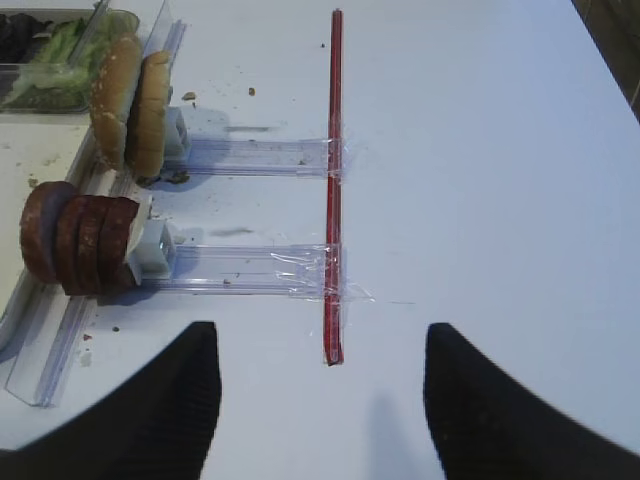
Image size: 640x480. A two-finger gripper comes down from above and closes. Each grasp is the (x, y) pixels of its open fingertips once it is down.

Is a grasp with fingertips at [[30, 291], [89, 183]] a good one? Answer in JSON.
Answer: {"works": true}

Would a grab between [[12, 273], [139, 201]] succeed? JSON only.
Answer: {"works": false, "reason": "slips"}

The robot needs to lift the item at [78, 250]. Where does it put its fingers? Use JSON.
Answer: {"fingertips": [[45, 293], [108, 185]]}

